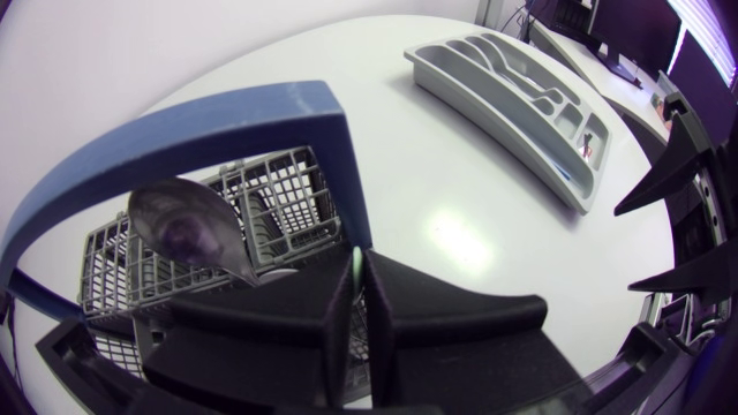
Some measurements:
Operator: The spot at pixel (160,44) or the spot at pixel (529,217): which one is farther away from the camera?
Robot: The spot at pixel (160,44)
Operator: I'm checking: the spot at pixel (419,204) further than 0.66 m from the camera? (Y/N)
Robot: N
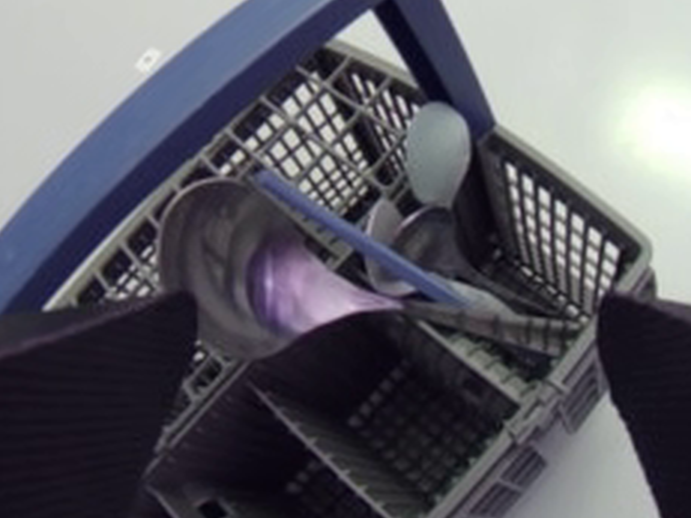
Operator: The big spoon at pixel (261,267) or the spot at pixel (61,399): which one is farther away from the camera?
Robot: The big spoon at pixel (261,267)
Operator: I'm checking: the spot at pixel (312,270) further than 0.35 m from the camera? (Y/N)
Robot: N
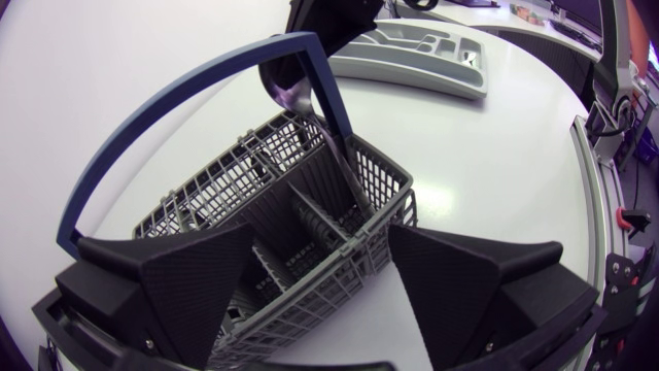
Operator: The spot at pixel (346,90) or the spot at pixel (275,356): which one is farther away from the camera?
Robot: The spot at pixel (346,90)
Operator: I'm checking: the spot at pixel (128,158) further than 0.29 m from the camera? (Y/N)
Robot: Y
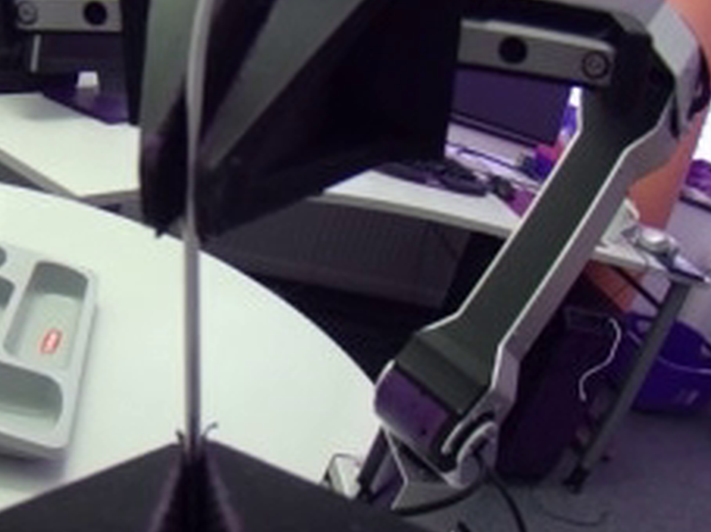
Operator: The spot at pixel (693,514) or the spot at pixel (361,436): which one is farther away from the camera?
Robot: The spot at pixel (693,514)
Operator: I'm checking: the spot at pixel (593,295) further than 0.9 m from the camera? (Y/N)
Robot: Y
